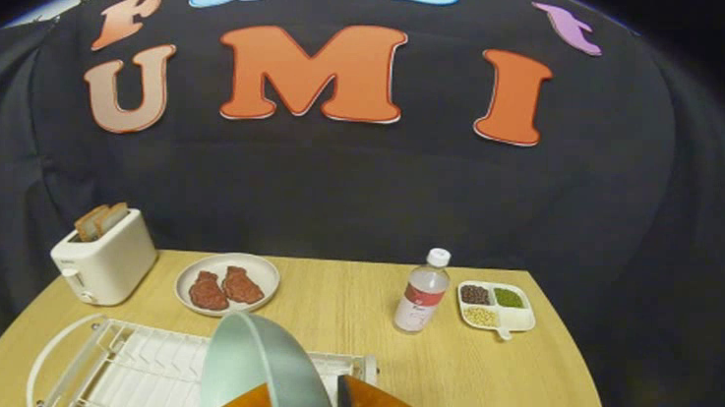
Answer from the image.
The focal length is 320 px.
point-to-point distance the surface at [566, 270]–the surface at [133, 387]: 1.05 m
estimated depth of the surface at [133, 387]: 0.30 m
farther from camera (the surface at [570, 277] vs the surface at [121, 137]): The surface at [570, 277]
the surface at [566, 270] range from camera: 0.79 m
